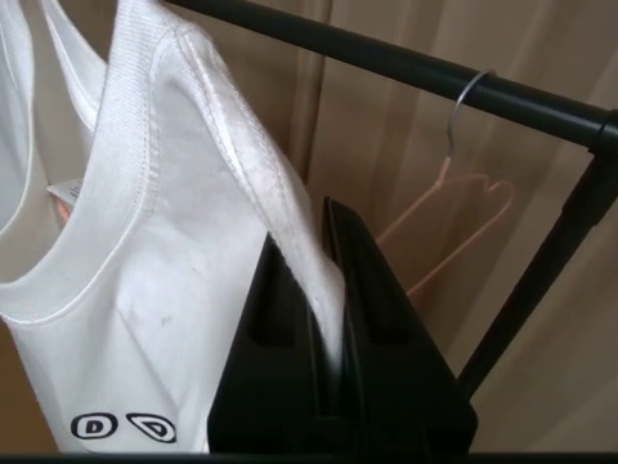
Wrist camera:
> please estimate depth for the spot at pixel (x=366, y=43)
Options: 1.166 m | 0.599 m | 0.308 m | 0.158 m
0.308 m
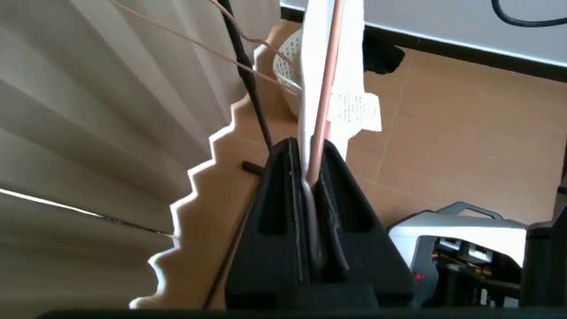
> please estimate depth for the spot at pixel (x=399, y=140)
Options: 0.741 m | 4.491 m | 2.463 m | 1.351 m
1.351 m
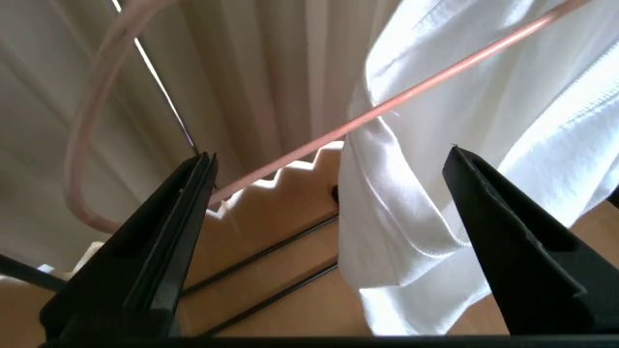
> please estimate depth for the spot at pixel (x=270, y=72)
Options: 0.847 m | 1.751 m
0.847 m
